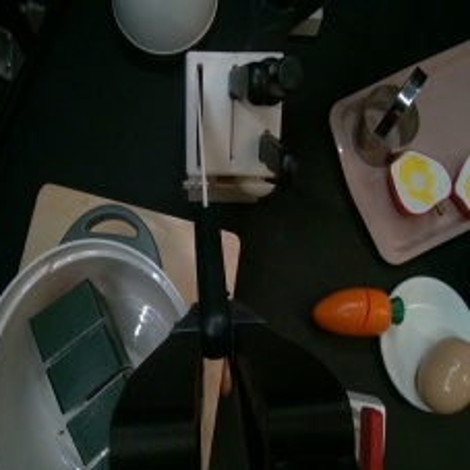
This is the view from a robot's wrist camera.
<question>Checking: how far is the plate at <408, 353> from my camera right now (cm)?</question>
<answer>30.8 centimetres.</answer>
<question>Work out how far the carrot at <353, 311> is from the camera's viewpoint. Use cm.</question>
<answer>29.2 centimetres.</answer>
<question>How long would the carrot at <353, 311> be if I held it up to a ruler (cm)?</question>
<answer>7.9 centimetres.</answer>
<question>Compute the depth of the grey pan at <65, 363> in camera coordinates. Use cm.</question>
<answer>17.0 centimetres.</answer>
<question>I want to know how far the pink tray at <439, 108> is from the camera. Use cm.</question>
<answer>34.8 centimetres.</answer>
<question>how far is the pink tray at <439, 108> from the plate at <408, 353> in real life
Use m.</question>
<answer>0.204 metres.</answer>
